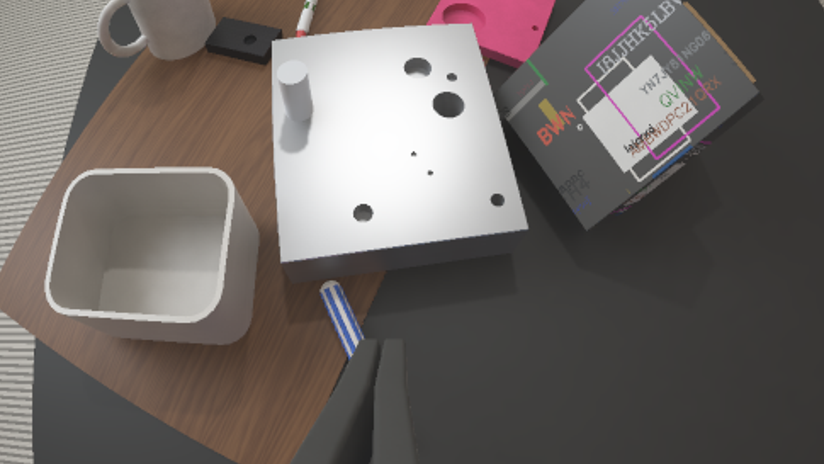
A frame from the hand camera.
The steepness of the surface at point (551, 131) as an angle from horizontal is 54 degrees.
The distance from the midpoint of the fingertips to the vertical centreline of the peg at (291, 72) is 20.5 centimeters.
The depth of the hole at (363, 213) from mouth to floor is 1.1 centimeters.
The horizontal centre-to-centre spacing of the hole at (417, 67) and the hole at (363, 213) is 12.4 centimeters.
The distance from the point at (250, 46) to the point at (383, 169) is 18.4 centimeters.
